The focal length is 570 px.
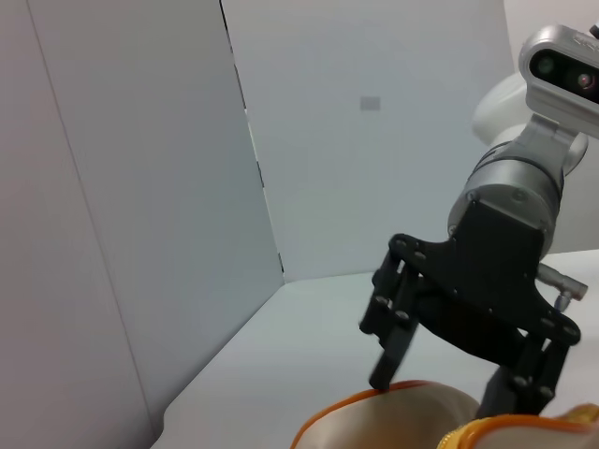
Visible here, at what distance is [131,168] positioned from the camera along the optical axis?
2.131 feet

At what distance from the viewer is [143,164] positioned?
2.203 ft

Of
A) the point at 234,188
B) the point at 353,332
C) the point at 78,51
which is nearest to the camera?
the point at 78,51

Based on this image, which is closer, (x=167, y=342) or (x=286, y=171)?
(x=167, y=342)

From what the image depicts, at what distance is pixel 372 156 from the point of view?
35.25 inches

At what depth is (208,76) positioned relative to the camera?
2.766 feet

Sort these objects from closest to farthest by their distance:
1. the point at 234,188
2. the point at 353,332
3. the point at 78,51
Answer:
the point at 78,51, the point at 353,332, the point at 234,188

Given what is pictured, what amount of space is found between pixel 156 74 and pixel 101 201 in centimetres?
21.3

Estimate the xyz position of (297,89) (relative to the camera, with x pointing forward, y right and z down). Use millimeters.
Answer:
(904, 6, -219)

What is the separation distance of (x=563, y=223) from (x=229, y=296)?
1.636ft

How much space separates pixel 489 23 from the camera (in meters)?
0.795

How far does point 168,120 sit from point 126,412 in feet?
1.174

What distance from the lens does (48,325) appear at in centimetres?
51.0

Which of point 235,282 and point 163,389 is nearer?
point 163,389

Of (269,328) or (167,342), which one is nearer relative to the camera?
(167,342)

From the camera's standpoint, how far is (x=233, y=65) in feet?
3.011

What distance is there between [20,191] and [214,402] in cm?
29.7

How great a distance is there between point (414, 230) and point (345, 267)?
13.1 cm

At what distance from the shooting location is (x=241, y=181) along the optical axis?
0.897m

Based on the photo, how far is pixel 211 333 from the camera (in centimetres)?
75.6

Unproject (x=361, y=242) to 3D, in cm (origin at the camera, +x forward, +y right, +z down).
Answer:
(93.8, 11.3, 2.6)

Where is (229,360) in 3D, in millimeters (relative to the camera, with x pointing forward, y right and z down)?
(726, -81, 170)

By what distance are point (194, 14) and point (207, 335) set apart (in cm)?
45.8
